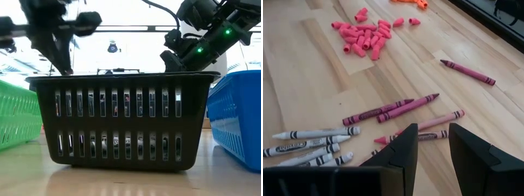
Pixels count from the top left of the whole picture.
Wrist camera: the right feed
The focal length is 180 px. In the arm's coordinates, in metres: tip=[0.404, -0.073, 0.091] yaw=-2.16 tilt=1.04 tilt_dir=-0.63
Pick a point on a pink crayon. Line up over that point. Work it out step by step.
Pink crayon: at (449, 117)
Where the gripper would land: (423, 174)
Gap right in the image ≈ 0.034 m
Gap up in the image ≈ 0.068 m
Image right, in the arm's axes = (cos(yaw), sin(yaw)) = (cos(-2.16), sin(-2.16)) = (-0.556, -0.831)
Image up, in the arm's axes = (-sin(yaw), cos(yaw)) = (0.831, -0.556)
Move = gap right × image right + gap up × image up = 0.034 × (-0.556, -0.831) + 0.068 × (0.831, -0.556) = (0.038, -0.066) m
Goal = tip + move = (0.404, -0.073) + (0.038, -0.066) = (0.442, -0.139) m
Distance to move = √(0.038² + (-0.066)²) = 0.076 m
Lined up before the move (within 0.02 m)? 0.076 ≥ 0.02, so no
